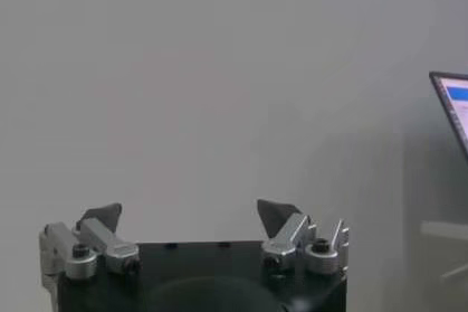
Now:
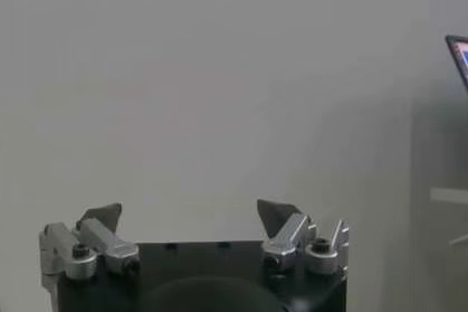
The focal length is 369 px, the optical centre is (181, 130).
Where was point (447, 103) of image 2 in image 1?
[434, 139]
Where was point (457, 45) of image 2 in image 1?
[441, 81]
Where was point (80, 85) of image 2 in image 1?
[81, 130]
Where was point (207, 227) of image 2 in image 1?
hidden
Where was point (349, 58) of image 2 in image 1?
[337, 96]
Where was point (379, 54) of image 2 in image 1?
[367, 90]
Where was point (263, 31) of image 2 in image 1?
[252, 74]
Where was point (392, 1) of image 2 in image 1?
[377, 40]
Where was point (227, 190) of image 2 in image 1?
[222, 227]
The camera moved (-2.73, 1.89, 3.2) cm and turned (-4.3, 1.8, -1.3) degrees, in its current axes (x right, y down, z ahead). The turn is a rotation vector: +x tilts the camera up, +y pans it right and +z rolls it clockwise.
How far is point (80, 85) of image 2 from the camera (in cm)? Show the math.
Same point in image 1: (81, 130)
Lens distortion: small
Corrected for the turn = (81, 130) rotated by (4.3, -1.8, 1.3) degrees = (68, 100)
Parallax in y = 100 - 85 = 15 px
Pixels from centre = 100 - 130 = -30 px
Depth = (focal length · move down - pixels from centre · move ahead) / parallax = (369 · 1.89 - (-30) · 3.2) / 15 = (697.41 - (-96)) / 15 = 793.41 / 15 = 52.9 cm
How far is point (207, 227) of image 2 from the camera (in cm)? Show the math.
Same point in image 1: hidden, so can't triangulate
Depth by eye ≈ 56.1 cm
